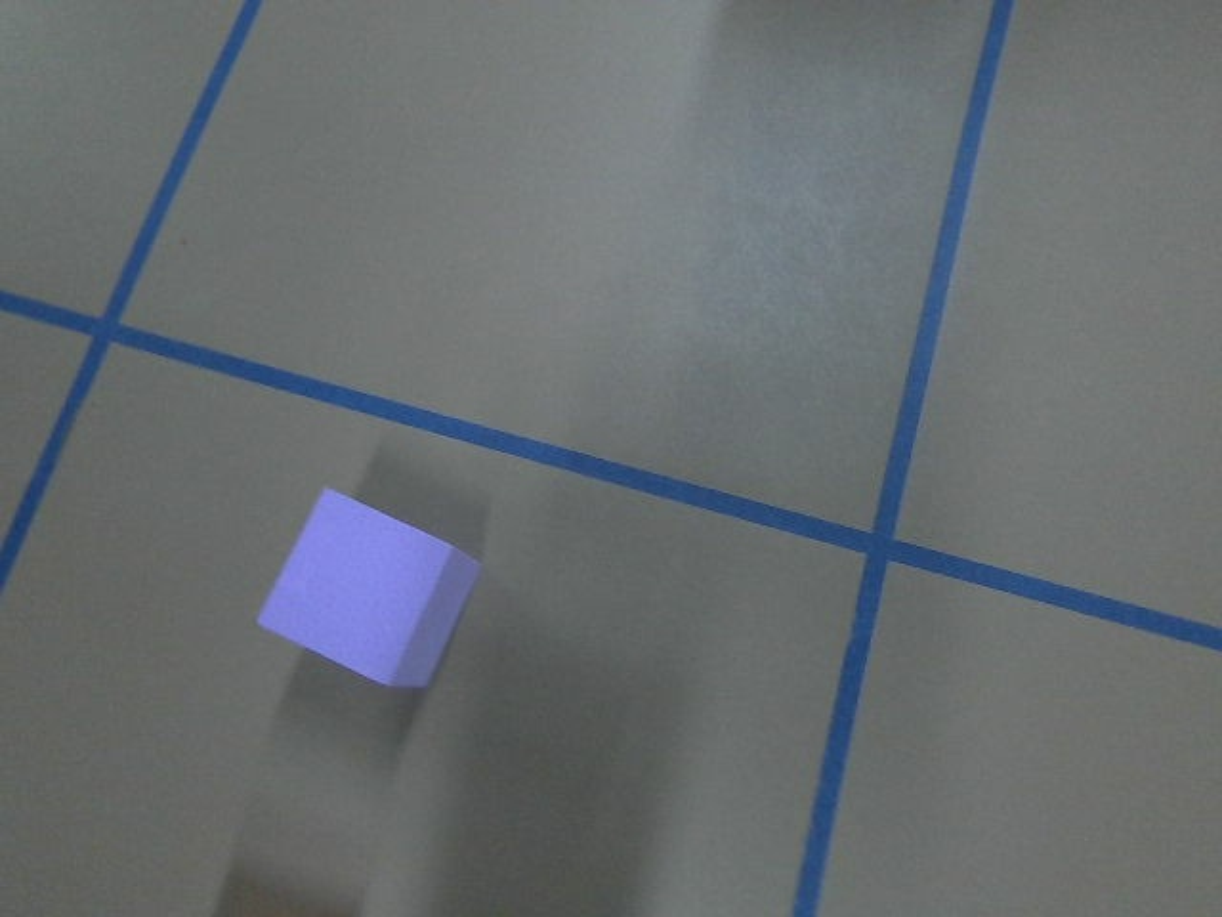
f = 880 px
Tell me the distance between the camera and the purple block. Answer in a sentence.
The image puts the purple block at a depth of 13.9 inches.
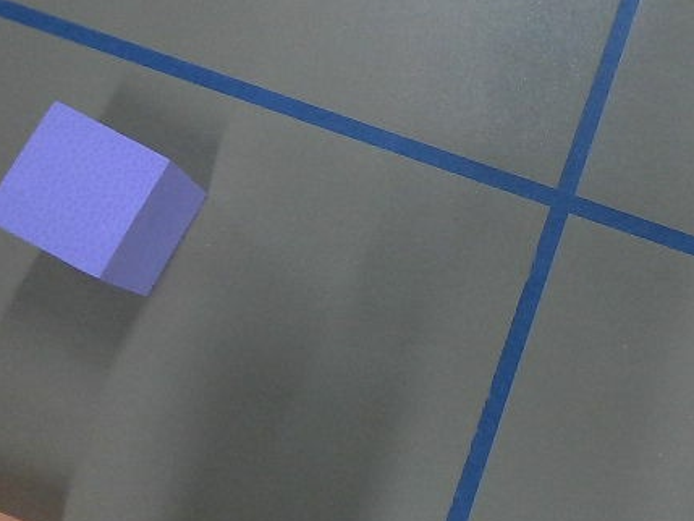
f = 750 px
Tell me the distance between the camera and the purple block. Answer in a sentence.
The image puts the purple block at a depth of 12.9 inches.
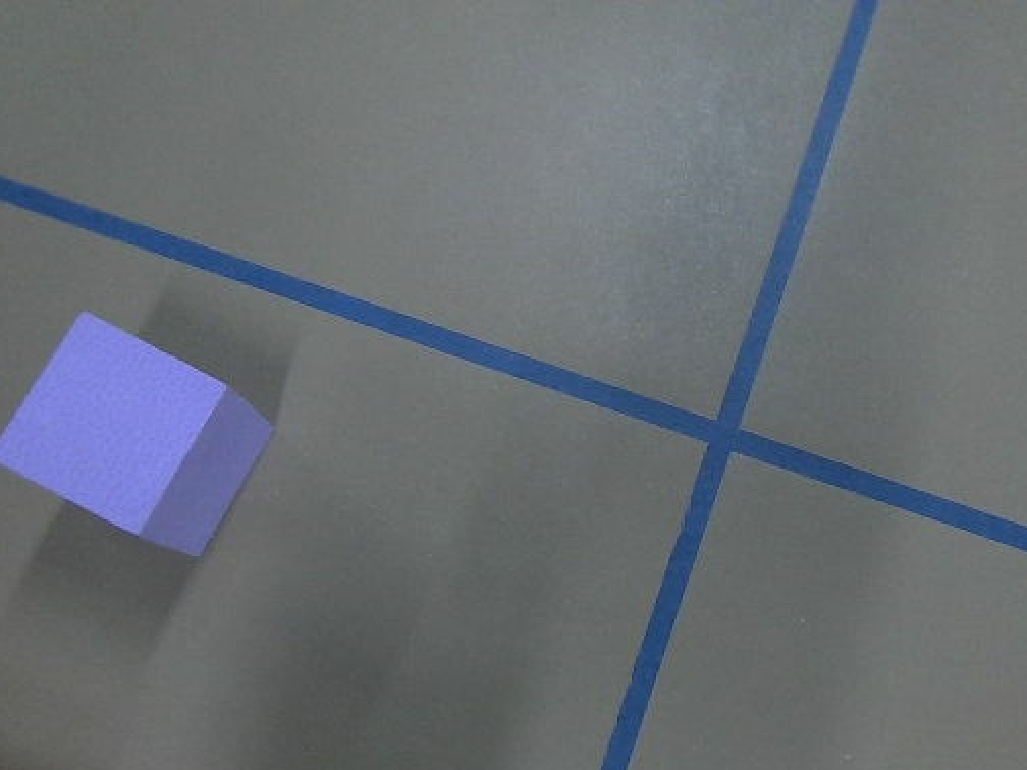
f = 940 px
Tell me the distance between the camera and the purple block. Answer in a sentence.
The image puts the purple block at a depth of 12.8 inches.
